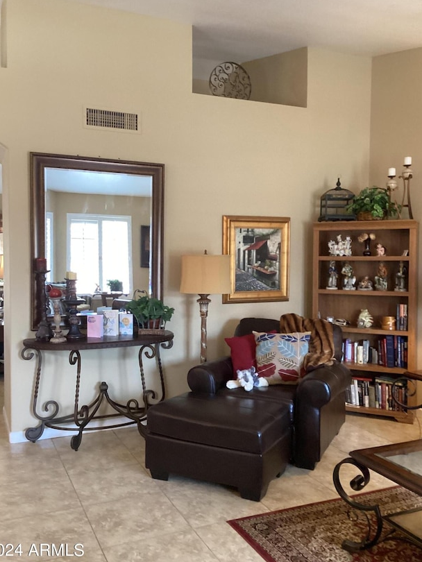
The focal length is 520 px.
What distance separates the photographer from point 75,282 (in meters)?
3.99

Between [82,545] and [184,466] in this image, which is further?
[184,466]

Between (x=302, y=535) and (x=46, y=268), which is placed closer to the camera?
(x=302, y=535)

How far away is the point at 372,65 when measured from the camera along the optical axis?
503 cm

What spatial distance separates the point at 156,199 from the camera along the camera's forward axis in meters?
4.22

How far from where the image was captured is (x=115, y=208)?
164 inches

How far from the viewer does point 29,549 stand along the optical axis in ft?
8.06

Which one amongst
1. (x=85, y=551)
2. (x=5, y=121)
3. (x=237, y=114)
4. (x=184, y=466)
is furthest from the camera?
(x=237, y=114)

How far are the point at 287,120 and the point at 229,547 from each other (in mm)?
3571

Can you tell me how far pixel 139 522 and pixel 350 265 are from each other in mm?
3037

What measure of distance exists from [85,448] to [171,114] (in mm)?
2672

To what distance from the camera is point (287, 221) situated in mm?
4752

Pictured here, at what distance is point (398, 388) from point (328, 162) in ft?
7.02

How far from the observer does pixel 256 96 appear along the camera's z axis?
5.30m

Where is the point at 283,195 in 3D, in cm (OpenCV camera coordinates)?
(66, -78, 476)

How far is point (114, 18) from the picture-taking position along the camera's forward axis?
4.02 m

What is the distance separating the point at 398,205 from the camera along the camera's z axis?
4.78 metres

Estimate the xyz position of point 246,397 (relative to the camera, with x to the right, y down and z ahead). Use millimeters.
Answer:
(233, 774, 3490)

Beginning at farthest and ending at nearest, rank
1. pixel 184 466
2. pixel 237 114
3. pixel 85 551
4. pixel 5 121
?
pixel 237 114 > pixel 5 121 > pixel 184 466 > pixel 85 551

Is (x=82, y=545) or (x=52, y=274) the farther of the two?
(x=52, y=274)

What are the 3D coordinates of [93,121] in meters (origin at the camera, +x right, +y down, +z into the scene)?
(-0.90, -1.22, 4.01)

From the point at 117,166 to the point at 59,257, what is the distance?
84cm

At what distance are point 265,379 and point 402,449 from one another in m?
1.37
